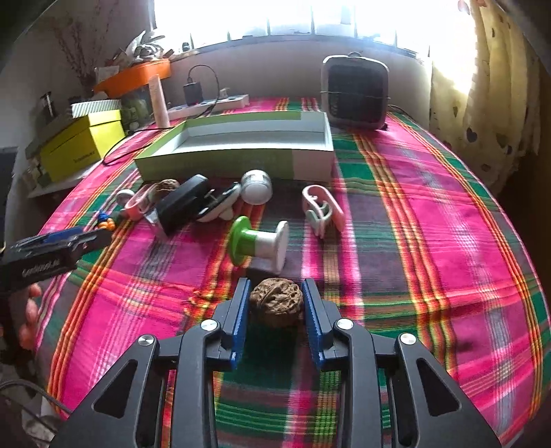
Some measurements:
**Give the depth of pixel (374, 326) relative to the camera. In centimeters, please. Digits only.**
11

**Of pixel (227, 276) and pixel (157, 189), which has the smaller depth?**
pixel (227, 276)

**Which is farther away in this picture, pixel (237, 107) or pixel (330, 202)?**
pixel (237, 107)

